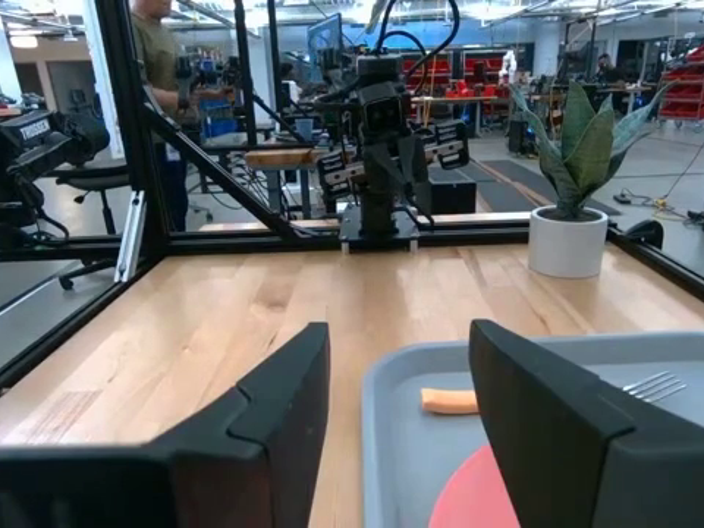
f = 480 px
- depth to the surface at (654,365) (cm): 43.2
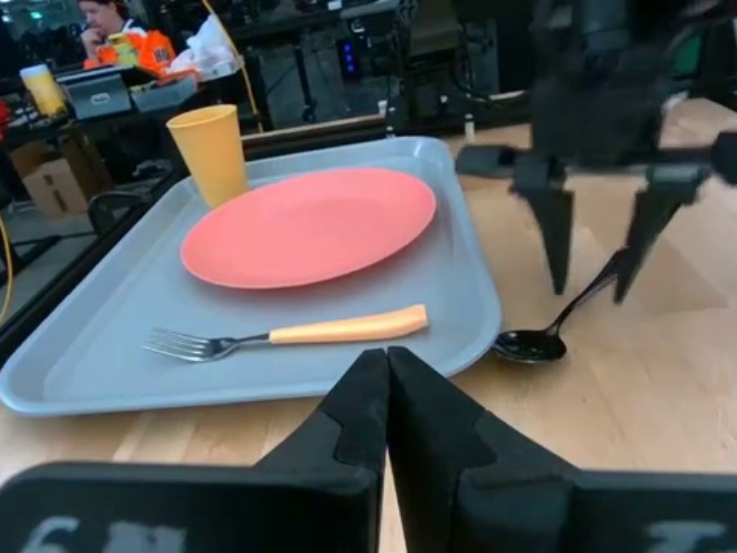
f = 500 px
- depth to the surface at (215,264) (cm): 44.6
